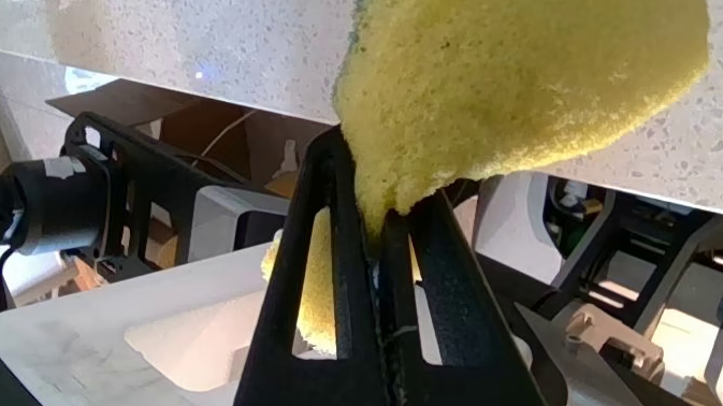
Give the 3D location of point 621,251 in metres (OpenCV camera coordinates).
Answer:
(0.364, 0.068, 1.021)

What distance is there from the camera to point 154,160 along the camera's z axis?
1.974ft

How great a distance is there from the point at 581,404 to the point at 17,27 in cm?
58.6

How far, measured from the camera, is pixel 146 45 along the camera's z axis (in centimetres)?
49.6

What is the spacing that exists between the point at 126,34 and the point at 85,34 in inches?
2.75

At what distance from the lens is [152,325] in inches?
13.37

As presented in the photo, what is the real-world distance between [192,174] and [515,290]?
27.2 cm

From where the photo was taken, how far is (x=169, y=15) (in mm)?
461

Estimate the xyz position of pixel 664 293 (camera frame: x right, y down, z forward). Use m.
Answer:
(0.397, 0.119, 0.959)

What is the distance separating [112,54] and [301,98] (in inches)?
8.56

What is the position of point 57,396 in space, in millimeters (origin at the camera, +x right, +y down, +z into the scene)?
(-124, 79, 275)

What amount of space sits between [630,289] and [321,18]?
772 mm

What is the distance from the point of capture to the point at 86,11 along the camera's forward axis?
53.5 cm

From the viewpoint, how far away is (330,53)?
14.68 inches

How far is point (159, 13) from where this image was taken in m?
0.468

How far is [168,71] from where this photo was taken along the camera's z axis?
0.490m

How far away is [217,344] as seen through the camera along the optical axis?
1.216 feet

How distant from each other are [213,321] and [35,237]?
0.288 m
